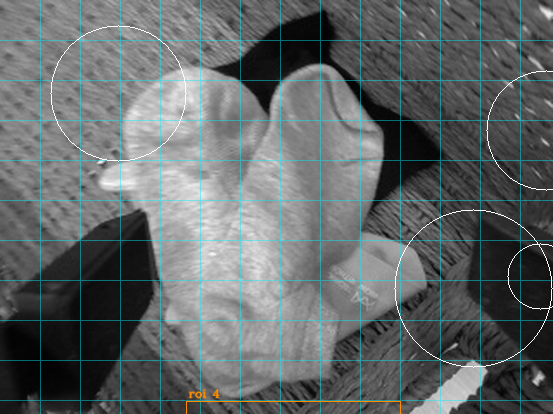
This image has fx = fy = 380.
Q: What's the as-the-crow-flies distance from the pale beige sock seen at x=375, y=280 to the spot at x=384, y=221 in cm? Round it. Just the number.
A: 3
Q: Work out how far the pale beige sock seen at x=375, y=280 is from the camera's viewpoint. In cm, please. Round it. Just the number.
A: 18
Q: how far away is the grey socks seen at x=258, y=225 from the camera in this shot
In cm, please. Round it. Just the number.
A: 16
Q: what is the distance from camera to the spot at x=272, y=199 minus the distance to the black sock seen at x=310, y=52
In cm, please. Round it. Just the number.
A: -3
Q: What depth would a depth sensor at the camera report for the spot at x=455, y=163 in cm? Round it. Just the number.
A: 20
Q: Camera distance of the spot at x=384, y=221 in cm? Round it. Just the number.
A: 20
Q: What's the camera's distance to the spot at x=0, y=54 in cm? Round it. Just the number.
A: 24
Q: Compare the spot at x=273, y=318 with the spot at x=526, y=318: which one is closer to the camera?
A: spot at x=526, y=318
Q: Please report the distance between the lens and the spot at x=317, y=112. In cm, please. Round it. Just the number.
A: 17
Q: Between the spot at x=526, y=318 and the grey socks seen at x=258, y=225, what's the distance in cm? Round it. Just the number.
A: 10
